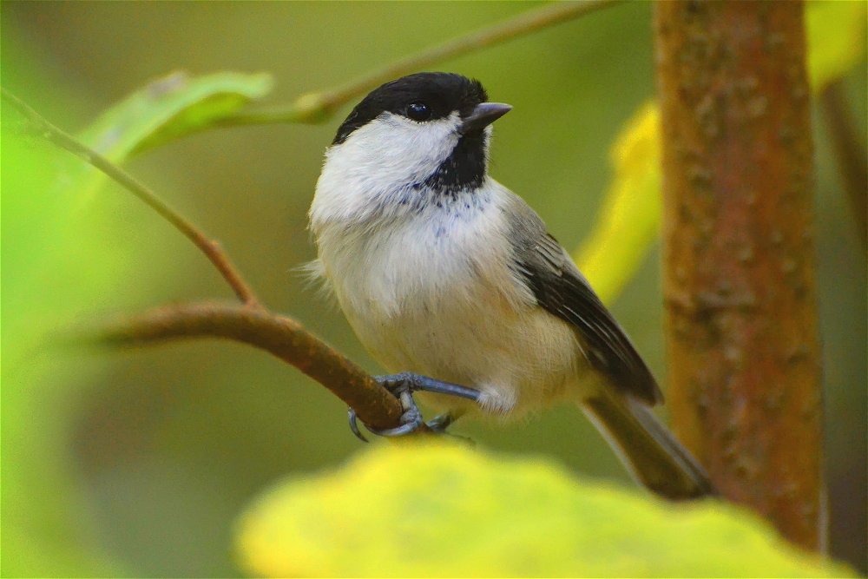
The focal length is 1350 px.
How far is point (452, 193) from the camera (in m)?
0.222
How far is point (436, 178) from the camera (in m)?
0.222
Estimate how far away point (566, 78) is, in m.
0.292
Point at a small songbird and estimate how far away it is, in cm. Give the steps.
Location: (472, 280)
Edges: (340, 128), (663, 496)
Span in pixels = sqrt((663 - 340)**2 + (496 - 128)**2) = 490 px
True span ~ 8.2 cm
Distance from the camera = focal length * true span / span in pixels = 1350 * 8.2 / 490 = 22.6 cm
